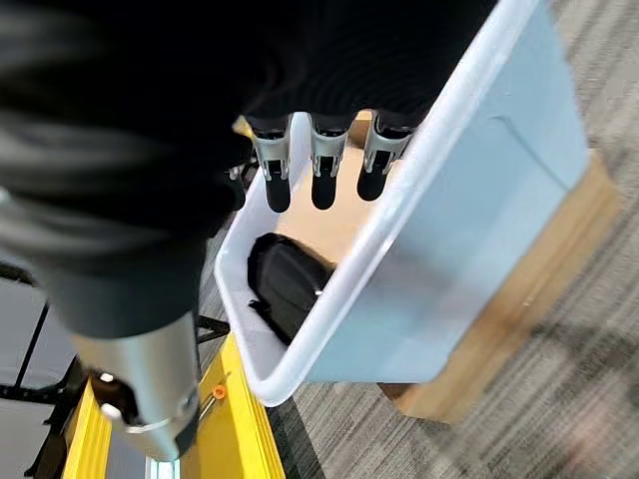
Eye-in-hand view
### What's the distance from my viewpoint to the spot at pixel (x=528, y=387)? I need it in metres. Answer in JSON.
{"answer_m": 0.49}

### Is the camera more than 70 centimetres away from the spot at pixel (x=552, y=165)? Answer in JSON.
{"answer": false}

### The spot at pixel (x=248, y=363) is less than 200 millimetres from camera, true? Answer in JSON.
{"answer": false}

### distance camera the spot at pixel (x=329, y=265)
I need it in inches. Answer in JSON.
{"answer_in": 17}

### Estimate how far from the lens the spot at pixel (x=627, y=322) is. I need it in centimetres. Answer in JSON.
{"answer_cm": 42}

